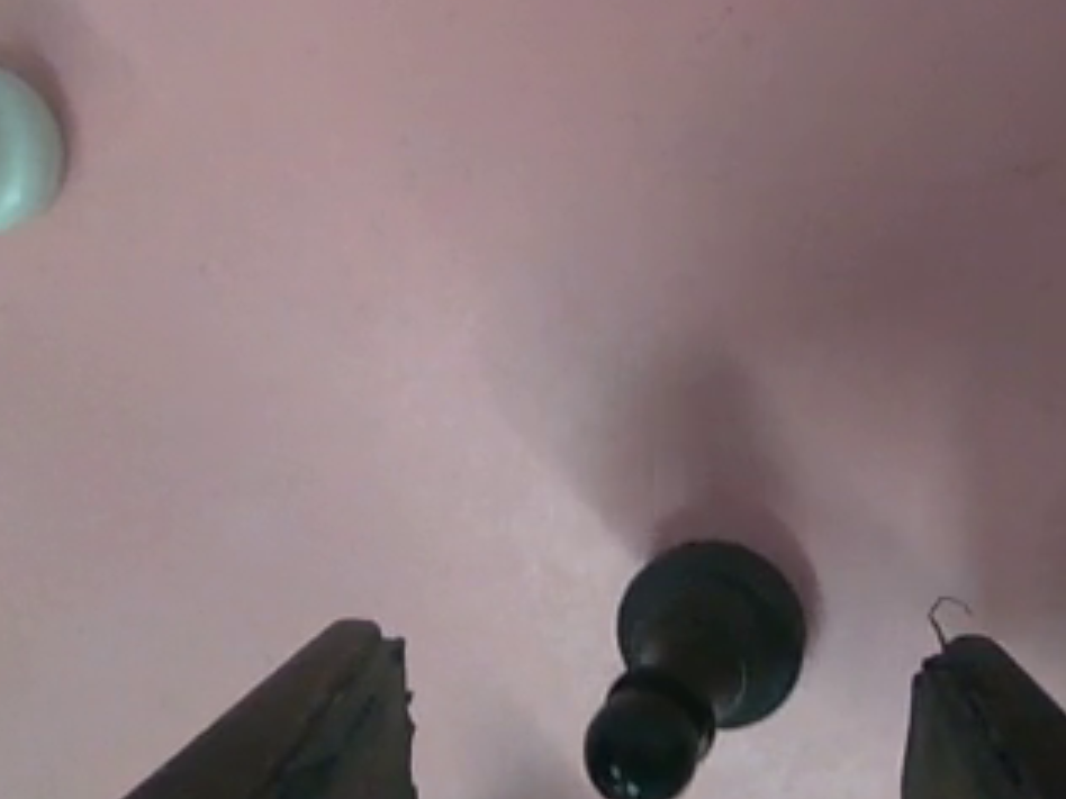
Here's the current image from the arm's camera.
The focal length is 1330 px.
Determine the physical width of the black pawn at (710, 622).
About 1.3 cm
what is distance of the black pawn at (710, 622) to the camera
About 10.5 cm
